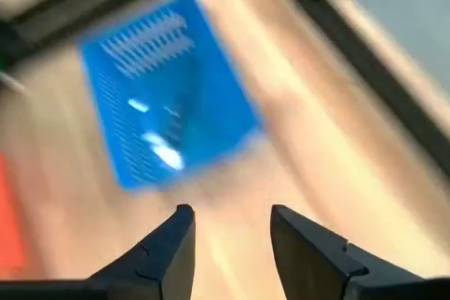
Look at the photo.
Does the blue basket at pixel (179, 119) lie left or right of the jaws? Left.
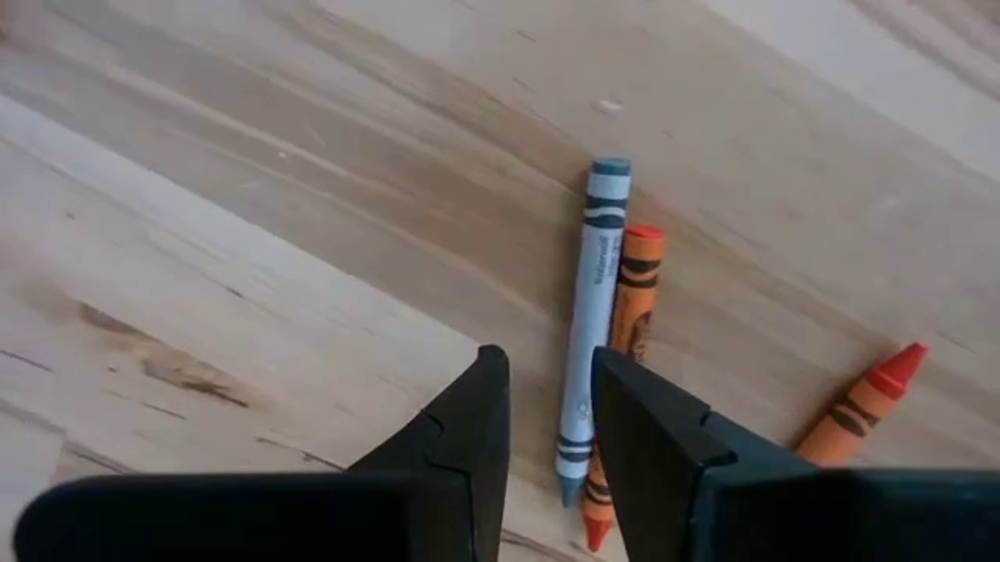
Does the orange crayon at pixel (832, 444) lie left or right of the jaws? Right.
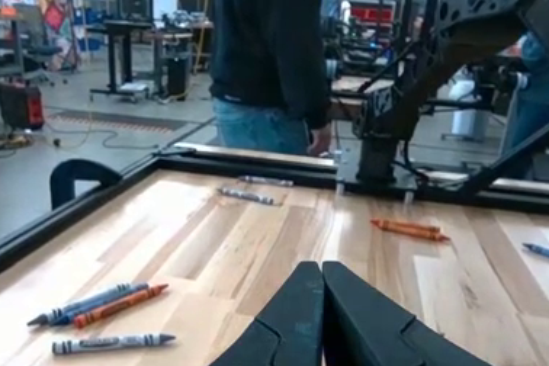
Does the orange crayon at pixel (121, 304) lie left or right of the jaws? Left.
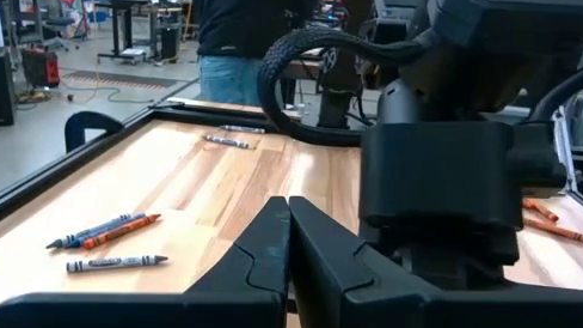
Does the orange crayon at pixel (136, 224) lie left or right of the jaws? Left.
